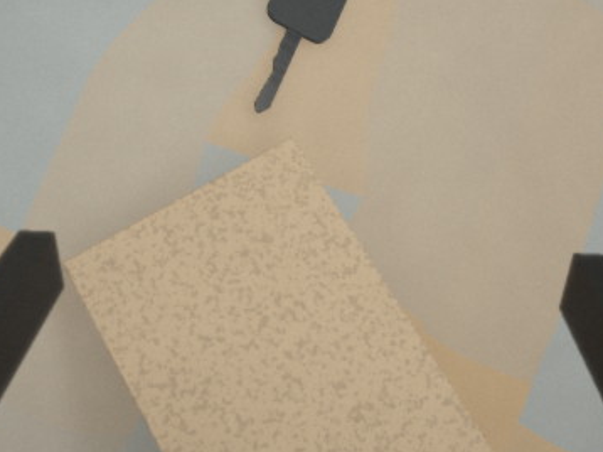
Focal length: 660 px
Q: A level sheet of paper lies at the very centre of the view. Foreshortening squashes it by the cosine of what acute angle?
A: 15°.
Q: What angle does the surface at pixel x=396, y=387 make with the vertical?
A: 72°.
